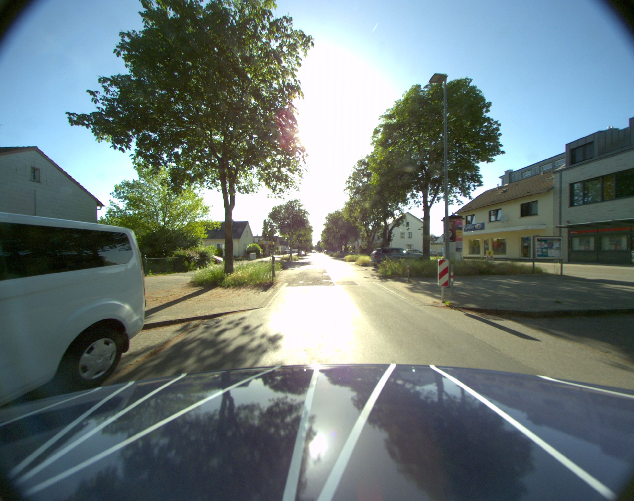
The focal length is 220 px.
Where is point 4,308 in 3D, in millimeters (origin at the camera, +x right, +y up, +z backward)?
(-2674, -468, -1896)

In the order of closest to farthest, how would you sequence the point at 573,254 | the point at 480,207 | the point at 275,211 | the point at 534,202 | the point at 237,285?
the point at 237,285 < the point at 573,254 < the point at 534,202 < the point at 480,207 < the point at 275,211

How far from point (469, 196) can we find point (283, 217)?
29.5 metres

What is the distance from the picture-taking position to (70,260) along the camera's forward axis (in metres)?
2.50

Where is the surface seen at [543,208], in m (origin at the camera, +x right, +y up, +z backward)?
(19.46, 3.86, -19.21)

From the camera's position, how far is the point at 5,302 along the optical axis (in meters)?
1.92

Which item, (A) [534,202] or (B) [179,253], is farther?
(A) [534,202]

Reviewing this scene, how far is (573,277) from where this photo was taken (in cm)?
1129

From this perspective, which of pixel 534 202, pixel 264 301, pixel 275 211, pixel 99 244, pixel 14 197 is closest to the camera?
pixel 99 244

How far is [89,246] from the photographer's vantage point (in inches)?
106

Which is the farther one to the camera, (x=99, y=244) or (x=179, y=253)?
(x=179, y=253)

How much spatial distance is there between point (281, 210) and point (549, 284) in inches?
1348

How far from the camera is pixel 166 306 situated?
6.50 m

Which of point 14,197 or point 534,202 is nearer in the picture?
point 14,197

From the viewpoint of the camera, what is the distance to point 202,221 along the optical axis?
24105 mm

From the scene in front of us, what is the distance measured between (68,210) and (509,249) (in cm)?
3886

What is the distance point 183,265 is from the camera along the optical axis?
16.6 m

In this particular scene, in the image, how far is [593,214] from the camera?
1591cm

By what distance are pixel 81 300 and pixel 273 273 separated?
8113 millimetres

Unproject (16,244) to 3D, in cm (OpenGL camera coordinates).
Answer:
(-282, 8, -208)

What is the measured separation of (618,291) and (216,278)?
15.0m

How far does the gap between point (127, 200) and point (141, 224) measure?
245cm

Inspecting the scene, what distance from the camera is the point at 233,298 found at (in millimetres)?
7860
